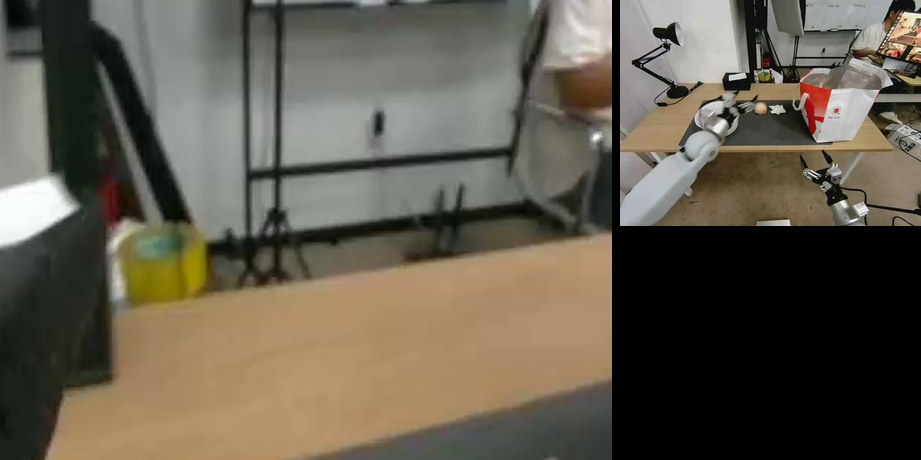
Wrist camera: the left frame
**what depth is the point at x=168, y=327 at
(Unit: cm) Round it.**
68 cm, roughly.

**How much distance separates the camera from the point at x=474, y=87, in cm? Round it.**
The depth is 331 cm.

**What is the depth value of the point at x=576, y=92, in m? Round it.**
1.94 m.

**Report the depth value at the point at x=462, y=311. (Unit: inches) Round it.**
Looks like 28 in.

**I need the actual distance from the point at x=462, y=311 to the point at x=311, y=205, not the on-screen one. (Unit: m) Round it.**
It's about 2.41 m.

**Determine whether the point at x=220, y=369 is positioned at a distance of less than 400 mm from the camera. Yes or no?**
no

